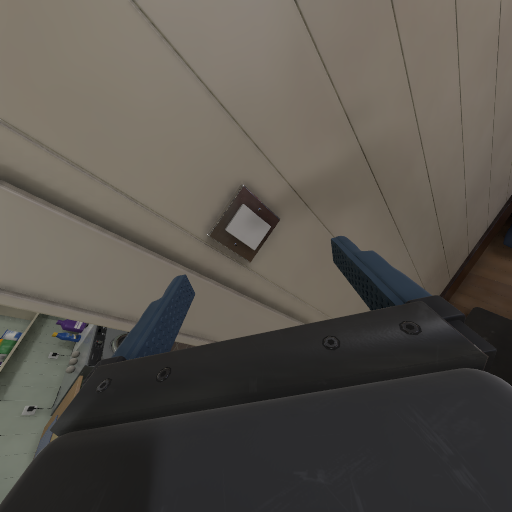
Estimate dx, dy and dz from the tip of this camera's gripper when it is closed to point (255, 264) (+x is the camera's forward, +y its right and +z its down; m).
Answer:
(0.184, -0.003, 0.005)

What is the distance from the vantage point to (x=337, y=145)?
0.332 metres

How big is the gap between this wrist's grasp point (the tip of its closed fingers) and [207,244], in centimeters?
15.2

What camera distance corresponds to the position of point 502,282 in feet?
2.968

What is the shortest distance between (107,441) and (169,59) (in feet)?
0.929

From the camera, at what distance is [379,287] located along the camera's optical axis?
0.284 feet

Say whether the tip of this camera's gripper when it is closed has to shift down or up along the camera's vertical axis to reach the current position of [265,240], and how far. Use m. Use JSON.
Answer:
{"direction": "up", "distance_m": 0.034}

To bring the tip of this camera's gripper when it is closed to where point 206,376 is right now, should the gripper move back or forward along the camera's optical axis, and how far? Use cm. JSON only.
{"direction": "back", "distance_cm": 9.7}

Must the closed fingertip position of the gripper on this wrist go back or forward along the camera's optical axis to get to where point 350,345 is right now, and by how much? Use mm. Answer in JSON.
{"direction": "back", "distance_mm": 100}

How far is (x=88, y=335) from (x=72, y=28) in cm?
292.8

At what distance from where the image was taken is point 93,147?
191mm

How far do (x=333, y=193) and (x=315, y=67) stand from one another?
7.14 inches

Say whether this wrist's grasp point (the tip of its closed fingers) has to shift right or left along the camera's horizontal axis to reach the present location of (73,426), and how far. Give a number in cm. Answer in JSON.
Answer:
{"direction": "left", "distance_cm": 5.1}

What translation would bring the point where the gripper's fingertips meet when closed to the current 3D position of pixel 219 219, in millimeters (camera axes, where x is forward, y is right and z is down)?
(115, -51, -58)

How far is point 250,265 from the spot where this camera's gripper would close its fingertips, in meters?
0.180

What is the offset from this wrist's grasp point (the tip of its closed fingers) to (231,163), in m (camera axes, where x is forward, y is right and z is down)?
(0.106, -0.034, -0.129)

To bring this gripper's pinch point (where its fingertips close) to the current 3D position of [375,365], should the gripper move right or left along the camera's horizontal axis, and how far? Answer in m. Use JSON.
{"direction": "right", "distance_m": 0.026}

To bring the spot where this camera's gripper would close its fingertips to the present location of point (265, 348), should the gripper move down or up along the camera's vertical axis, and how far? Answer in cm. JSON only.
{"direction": "down", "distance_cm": 1.8}

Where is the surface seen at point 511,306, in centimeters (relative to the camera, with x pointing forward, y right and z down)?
(85.6, 110.0, 21.7)

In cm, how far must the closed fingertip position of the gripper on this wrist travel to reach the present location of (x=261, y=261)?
18.8
